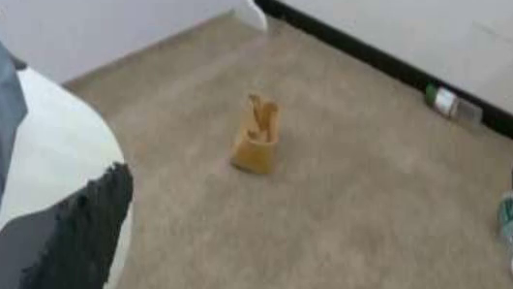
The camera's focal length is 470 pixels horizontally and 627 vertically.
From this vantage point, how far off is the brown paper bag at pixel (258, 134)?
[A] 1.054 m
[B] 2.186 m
A
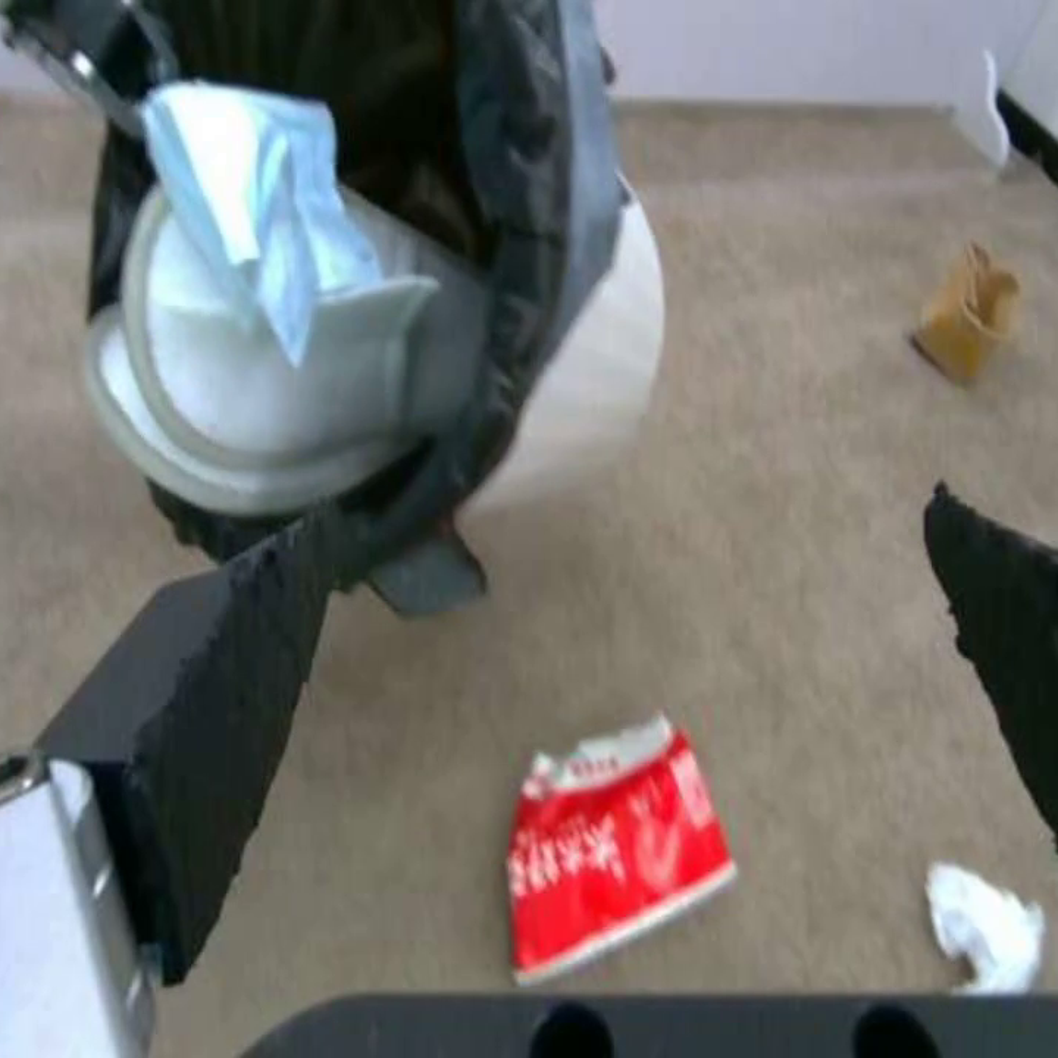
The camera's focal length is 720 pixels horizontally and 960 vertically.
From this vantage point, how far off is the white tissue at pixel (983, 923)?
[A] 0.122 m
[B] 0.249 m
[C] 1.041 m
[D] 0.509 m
D
